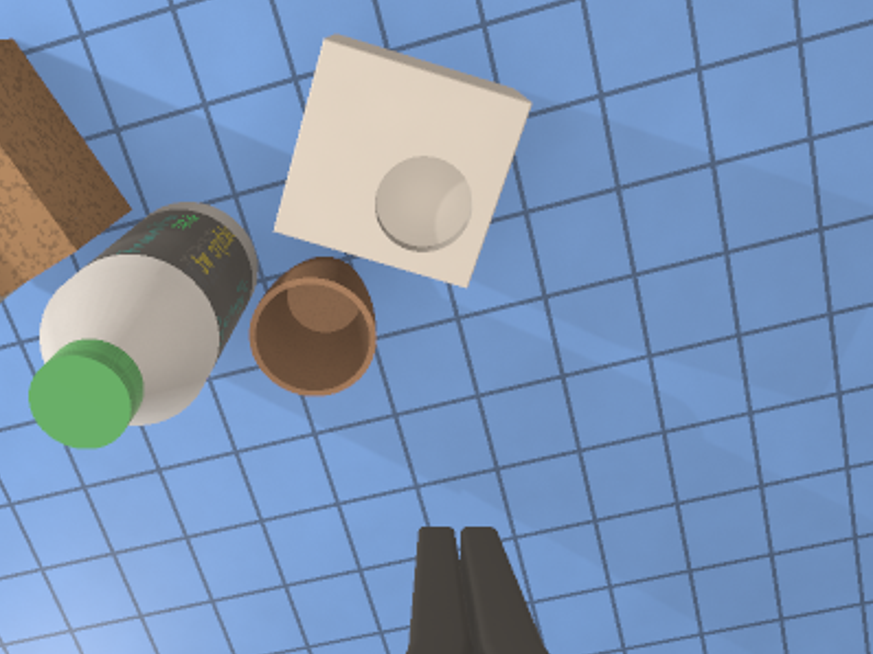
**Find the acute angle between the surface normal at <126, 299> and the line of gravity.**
about 60°

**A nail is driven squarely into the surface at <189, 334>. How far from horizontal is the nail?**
about 30°

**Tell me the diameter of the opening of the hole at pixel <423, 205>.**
about 4 centimeters

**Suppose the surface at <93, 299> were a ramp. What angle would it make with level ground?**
about 60°

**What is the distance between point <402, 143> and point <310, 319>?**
about 11 centimeters

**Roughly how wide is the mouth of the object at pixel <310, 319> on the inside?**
about 4 centimeters

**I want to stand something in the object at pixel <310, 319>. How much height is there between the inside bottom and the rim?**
about 5 centimeters

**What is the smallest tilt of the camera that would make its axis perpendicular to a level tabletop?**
about 21°

